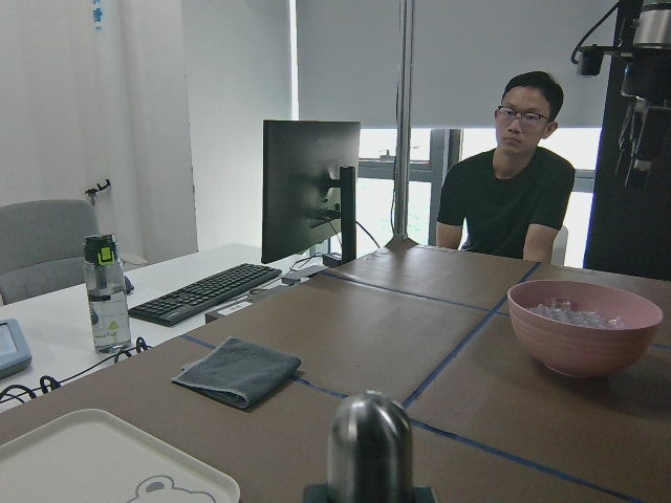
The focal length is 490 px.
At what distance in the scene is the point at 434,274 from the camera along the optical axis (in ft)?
3.700

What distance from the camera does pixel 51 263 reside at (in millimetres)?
1954

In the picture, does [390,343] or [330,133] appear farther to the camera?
[330,133]

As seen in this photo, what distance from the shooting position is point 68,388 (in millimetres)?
646

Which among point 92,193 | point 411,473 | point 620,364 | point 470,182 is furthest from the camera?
point 92,193

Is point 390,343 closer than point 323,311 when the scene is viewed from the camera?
Yes

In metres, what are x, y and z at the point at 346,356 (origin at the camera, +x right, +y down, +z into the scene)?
(0.016, 0.154, 0.732)

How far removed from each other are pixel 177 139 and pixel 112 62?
0.483 metres

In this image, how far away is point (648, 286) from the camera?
104.8 centimetres

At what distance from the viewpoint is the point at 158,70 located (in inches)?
89.77

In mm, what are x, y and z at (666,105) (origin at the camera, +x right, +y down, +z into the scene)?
(405, -183, 595)

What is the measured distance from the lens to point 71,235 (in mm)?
2017

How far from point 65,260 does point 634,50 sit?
6.715 ft

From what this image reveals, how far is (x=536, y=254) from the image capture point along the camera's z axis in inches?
64.54

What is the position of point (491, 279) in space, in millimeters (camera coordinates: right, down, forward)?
(348, 56, 1094)

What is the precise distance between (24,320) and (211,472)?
867mm

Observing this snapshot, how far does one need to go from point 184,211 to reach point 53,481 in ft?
6.734

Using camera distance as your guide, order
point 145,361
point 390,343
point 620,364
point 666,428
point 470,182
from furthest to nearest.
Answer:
1. point 470,182
2. point 390,343
3. point 145,361
4. point 620,364
5. point 666,428

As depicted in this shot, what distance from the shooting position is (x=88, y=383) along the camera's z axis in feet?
2.159

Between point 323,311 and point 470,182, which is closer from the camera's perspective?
point 323,311

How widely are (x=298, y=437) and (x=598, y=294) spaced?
523 mm

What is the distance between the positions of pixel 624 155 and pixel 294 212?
2.287 feet

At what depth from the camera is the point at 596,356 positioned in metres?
0.614
